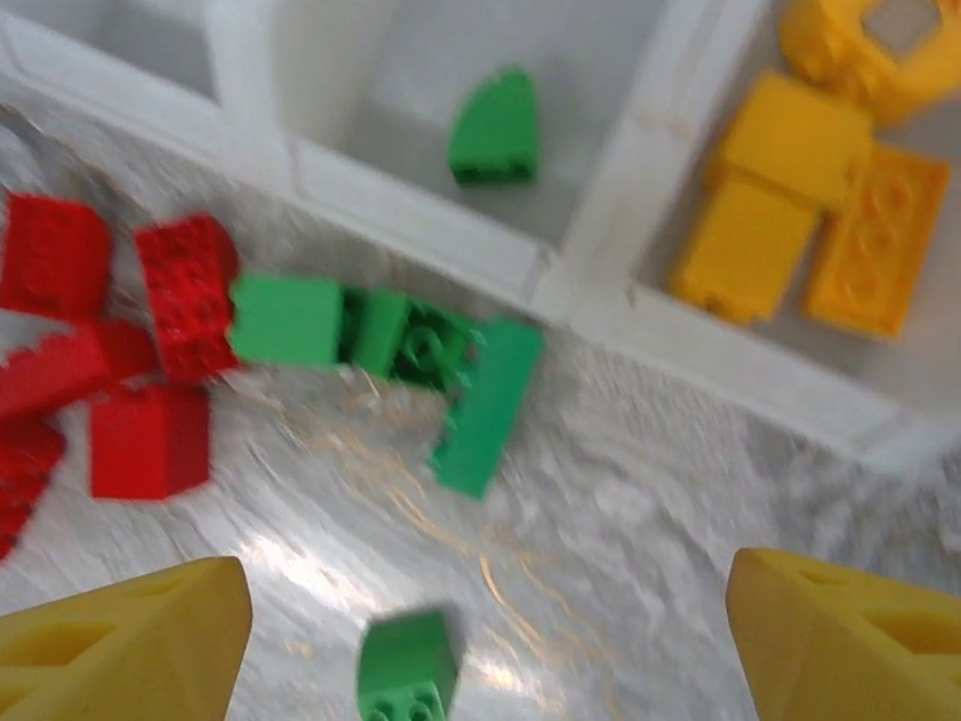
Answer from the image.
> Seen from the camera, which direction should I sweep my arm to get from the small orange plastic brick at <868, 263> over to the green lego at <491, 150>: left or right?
left
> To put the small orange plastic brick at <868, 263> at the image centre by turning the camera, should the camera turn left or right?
right
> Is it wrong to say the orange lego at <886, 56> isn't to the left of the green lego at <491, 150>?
no
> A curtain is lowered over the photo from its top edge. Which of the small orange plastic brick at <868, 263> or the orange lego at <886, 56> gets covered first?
the orange lego
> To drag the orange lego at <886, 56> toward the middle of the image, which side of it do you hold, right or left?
left
